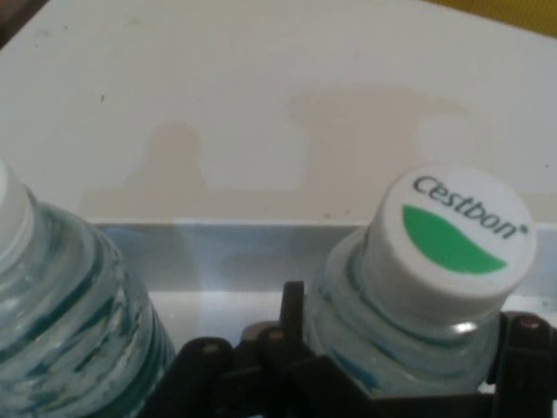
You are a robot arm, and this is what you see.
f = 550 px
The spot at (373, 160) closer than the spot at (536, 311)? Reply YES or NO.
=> NO
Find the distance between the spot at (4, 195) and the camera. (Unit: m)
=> 0.116 m
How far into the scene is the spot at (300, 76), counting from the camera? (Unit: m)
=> 0.392 m
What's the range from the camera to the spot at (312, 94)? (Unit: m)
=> 0.384 m
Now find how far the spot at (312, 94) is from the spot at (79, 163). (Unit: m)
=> 0.161 m
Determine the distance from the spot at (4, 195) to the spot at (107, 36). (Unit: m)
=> 0.318 m
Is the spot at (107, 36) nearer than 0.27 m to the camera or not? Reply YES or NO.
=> NO
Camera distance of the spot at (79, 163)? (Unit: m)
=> 0.345 m
